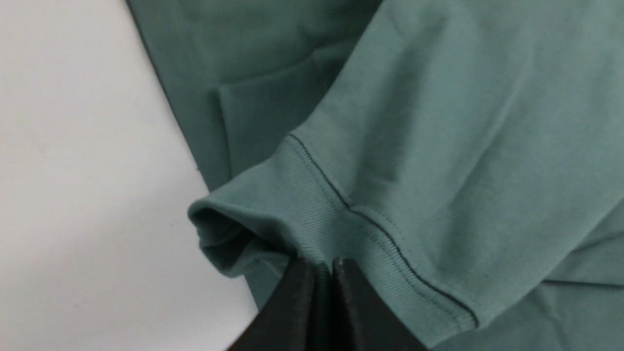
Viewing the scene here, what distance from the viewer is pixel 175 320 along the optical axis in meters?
0.260

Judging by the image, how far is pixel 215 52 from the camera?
0.869ft

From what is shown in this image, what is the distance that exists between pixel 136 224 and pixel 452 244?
0.587 feet

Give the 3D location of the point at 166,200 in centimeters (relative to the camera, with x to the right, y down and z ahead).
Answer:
(-8.6, 1.1, 25.7)

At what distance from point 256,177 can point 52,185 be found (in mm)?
159

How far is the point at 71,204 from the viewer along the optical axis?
259 millimetres

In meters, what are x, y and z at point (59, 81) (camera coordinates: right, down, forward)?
(-0.147, -0.058, 0.255)

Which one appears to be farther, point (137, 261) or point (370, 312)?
point (137, 261)

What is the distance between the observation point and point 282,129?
0.263 m

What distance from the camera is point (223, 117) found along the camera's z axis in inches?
10.33

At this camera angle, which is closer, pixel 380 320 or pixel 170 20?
pixel 380 320

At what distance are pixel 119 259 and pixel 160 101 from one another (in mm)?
96

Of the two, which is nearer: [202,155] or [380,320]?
[380,320]

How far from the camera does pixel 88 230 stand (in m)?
0.260

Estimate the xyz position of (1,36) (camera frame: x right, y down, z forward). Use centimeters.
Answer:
(-18.1, -8.4, 25.4)

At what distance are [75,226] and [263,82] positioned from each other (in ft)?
0.458

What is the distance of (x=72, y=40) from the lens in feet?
0.831

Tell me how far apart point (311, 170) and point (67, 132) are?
0.549ft

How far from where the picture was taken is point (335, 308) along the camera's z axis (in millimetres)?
105

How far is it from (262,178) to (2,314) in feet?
0.682

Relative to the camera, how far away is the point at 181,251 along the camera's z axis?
259mm
